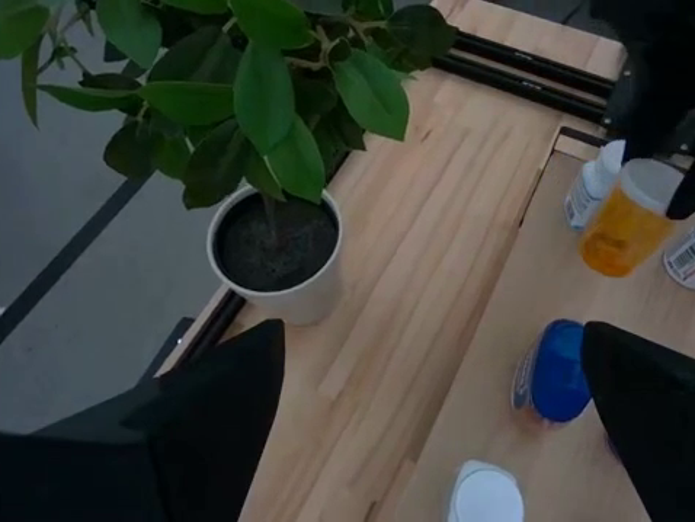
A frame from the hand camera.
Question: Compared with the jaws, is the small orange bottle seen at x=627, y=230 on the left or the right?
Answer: right

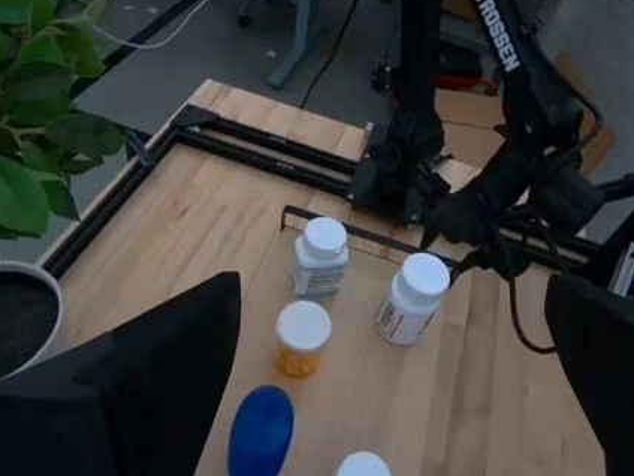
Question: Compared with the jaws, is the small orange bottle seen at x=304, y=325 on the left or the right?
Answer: left

